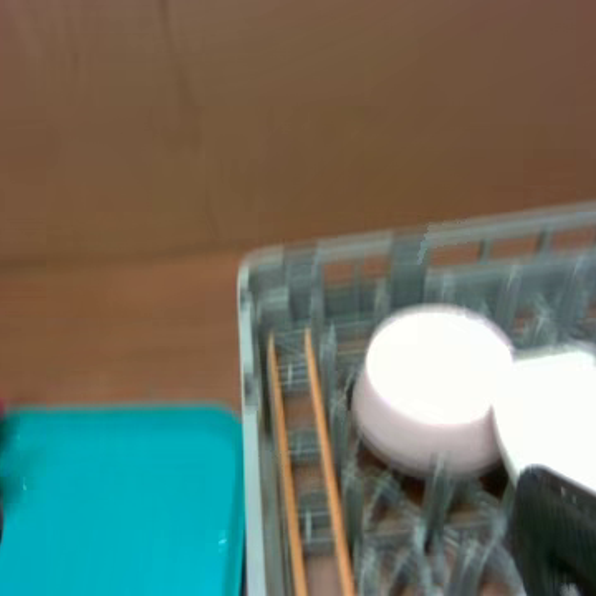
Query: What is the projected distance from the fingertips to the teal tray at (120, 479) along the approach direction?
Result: Looks like 0.259 meters.
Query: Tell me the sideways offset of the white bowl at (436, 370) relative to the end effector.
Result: Maybe 0.117 meters right.
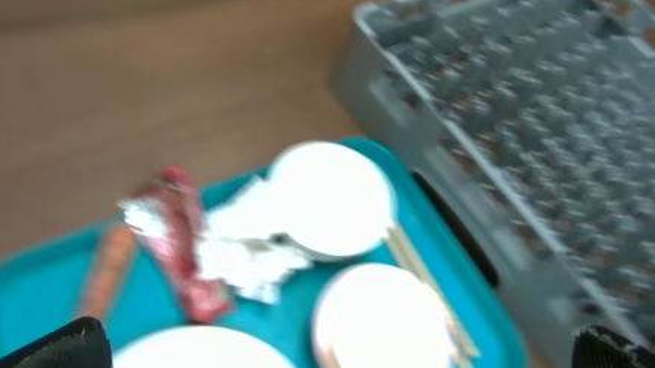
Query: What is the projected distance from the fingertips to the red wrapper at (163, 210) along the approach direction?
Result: Looks like 0.296 meters.
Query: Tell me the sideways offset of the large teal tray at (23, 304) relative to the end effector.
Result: Maybe 0.248 meters left.
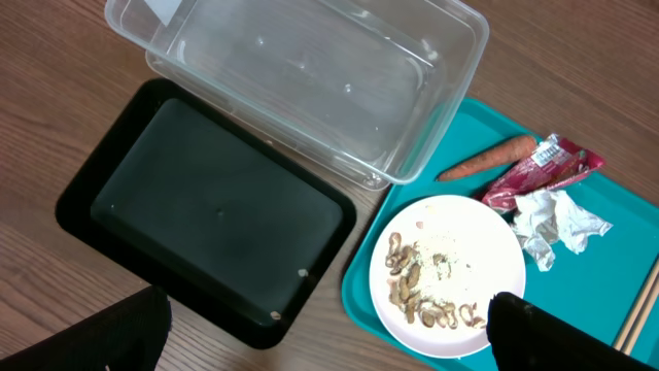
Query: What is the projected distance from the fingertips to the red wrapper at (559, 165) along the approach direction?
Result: Looks like 0.298 meters.
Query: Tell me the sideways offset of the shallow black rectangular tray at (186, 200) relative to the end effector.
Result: Maybe 0.163 meters left.
